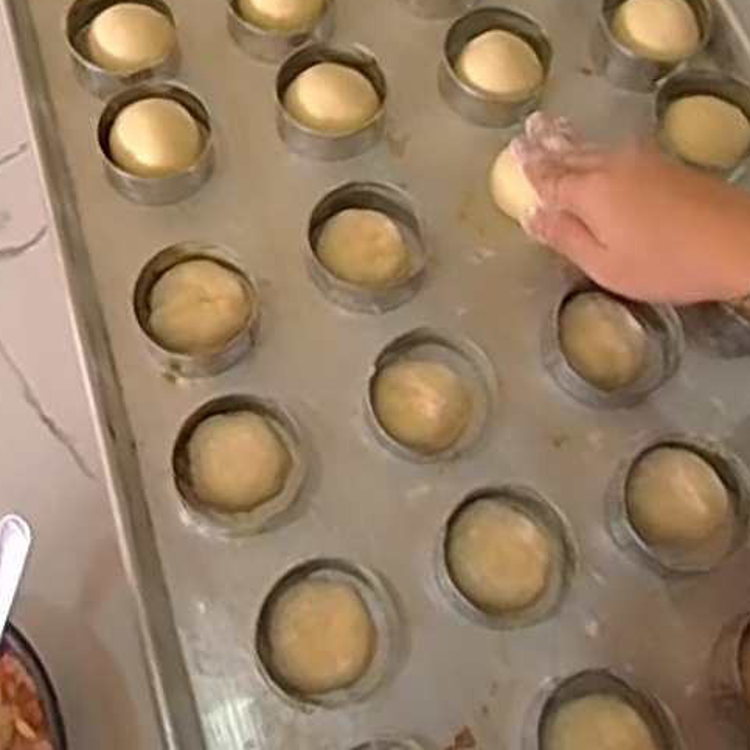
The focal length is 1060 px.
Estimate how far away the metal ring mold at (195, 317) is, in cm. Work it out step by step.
Edges: (193, 246), (193, 375)
Physical size ≈ 6.5 cm
Size in pixels = 375 − 246 = 129 px
Distance = focal length × physical size ÷ size in pixels = 1060 × 6.5 ÷ 129 = 53.4 cm
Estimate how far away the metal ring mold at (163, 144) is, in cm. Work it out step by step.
Edges: (155, 86), (155, 204)
Physical size ≈ 6.4 cm
Size in pixels = 204 − 86 = 118 px
Distance = focal length × physical size ÷ size in pixels = 1060 × 6.4 ÷ 118 = 57.5 cm
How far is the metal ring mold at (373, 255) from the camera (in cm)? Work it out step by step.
Edges: (365, 183), (365, 310)
Physical size ≈ 6.6 cm
Size in pixels = 310 − 183 = 127 px
Distance = focal length × physical size ÷ size in pixels = 1060 × 6.6 ÷ 127 = 55.1 cm
